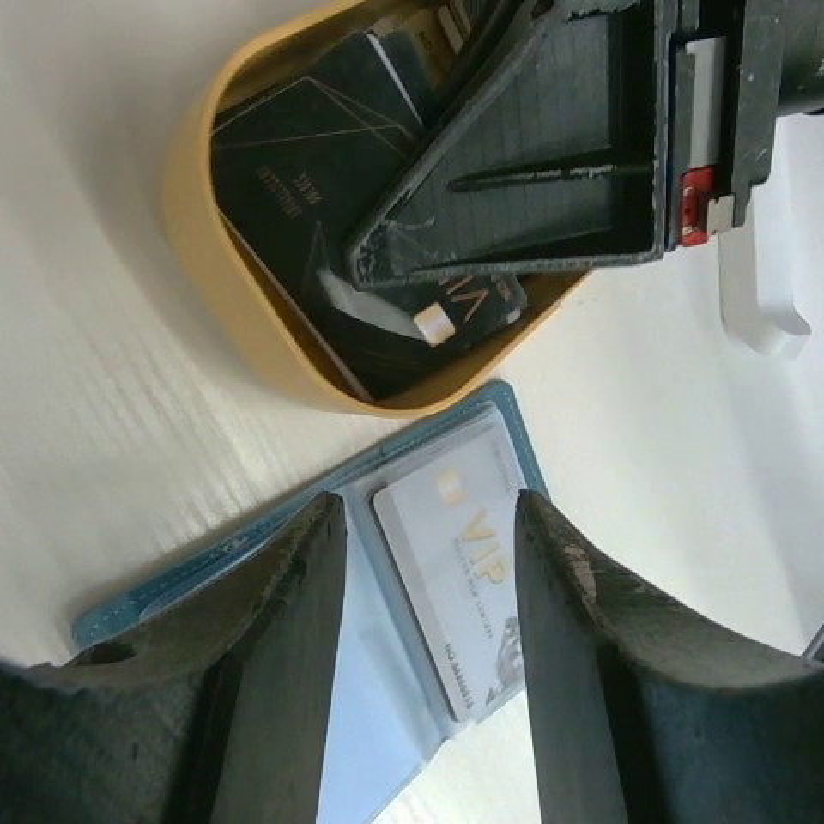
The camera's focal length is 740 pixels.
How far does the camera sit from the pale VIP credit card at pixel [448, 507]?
24.0 cm
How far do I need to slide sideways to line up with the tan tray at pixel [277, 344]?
3.6 cm left
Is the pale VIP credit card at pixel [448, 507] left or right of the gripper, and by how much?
0.6 cm right
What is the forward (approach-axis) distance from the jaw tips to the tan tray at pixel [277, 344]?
4.5 cm
